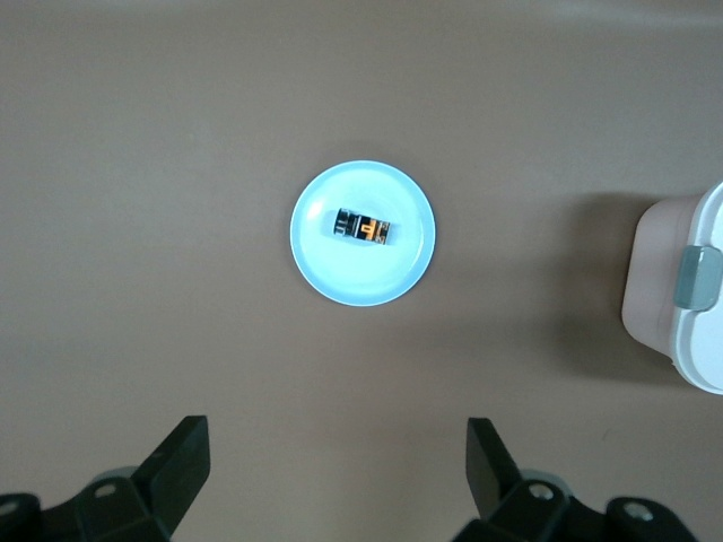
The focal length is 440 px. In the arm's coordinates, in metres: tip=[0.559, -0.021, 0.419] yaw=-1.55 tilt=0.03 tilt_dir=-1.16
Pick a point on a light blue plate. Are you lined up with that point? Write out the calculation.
Light blue plate: at (359, 273)
Going straight down, the gripper lands at: (348, 299)
Error right in the image: about 0.016 m
Error up in the image: about 0.033 m
Image right, in the arm's axes = (cos(yaw), sin(yaw)) = (cos(-1.55), sin(-1.55)) = (0.021, -1.000)
Image up, in the arm's axes = (-sin(yaw), cos(yaw)) = (1.000, 0.021)
Move = error right * image right + error up * image up = 0.016 * (0.021, -1.000) + 0.033 * (1.000, 0.021) = (0.033, -0.015) m
Goal = tip + move = (0.559, -0.021) + (0.033, -0.015) = (0.592, -0.036) m
Distance to move = sqrt(0.033^2 + (-0.015)^2) = 0.036 m
Lined up (within 0.02 m)? 0.036 >= 0.02, so no
